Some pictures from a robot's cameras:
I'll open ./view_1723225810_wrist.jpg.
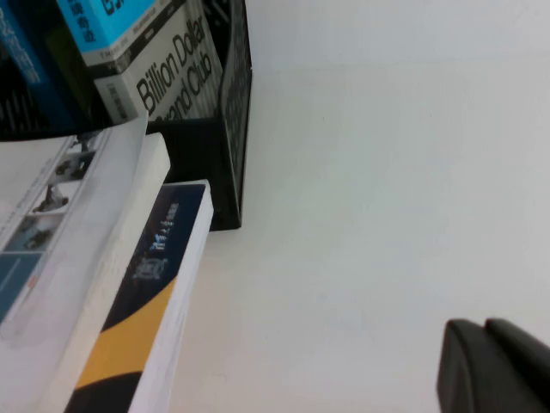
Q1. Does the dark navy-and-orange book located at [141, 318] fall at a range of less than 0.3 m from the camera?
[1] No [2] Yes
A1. [2] Yes

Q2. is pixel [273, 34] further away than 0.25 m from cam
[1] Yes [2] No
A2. [1] Yes

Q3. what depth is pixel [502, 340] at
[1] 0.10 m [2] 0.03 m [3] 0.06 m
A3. [1] 0.10 m

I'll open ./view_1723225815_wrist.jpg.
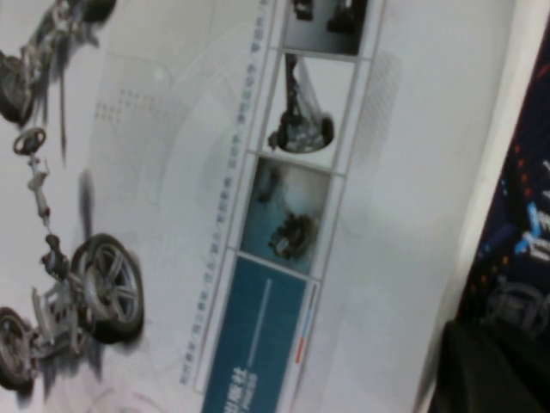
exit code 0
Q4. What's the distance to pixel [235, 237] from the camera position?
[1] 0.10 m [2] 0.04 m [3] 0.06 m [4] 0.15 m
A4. [4] 0.15 m

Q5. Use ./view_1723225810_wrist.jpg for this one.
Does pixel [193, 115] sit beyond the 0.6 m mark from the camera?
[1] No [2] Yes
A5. [1] No

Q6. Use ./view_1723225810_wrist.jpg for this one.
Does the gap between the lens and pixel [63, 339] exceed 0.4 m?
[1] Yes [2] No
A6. [2] No

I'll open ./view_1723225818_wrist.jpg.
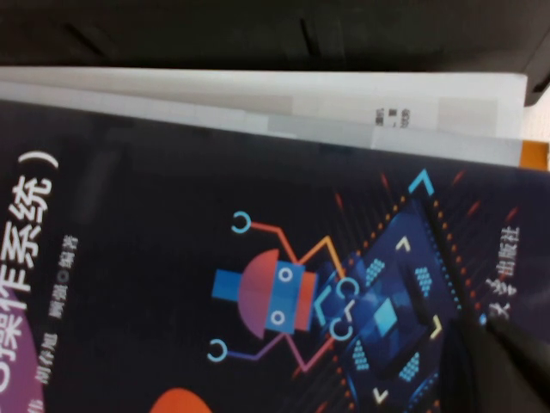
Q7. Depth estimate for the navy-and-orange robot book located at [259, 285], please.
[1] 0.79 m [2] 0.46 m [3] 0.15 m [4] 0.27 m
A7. [3] 0.15 m

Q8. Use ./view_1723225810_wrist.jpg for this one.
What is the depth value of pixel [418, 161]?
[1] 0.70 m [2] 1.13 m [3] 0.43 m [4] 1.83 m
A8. [3] 0.43 m

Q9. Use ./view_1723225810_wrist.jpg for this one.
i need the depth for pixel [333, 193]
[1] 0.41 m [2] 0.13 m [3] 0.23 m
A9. [1] 0.41 m

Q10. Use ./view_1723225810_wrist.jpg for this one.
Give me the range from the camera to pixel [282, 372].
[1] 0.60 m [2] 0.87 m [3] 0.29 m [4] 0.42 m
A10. [3] 0.29 m

